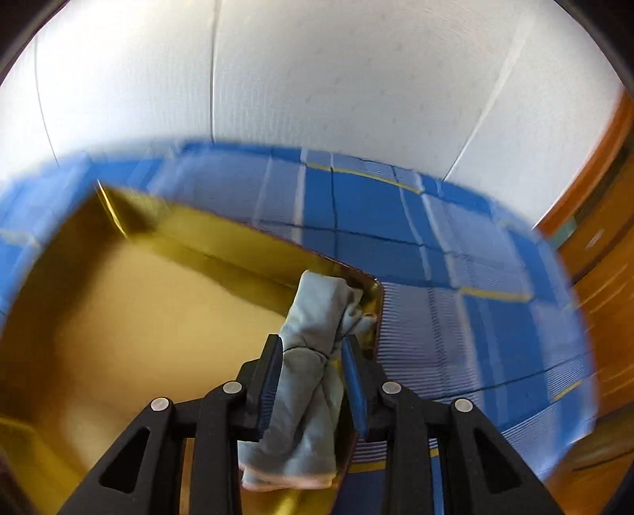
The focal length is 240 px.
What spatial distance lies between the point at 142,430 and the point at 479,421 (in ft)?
0.352

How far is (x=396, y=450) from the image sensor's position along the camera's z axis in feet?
0.164

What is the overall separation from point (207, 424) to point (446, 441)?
0.077 meters

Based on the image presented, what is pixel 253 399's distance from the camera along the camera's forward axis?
0.074 meters

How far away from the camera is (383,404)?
0.241ft

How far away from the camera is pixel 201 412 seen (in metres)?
0.062

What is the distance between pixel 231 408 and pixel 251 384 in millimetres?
13

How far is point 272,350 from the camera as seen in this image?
0.332 ft

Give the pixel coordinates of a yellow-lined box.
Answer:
(138,317)

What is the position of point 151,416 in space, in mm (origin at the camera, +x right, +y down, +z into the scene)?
(-52, 46, 56)

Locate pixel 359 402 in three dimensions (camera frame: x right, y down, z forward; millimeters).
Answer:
(16, 44, 75)

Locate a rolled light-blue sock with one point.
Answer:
(312, 356)

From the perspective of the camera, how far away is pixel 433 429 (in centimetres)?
6.3

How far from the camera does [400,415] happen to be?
6.3cm

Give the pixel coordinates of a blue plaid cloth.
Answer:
(455,277)

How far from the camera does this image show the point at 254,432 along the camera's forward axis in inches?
2.52
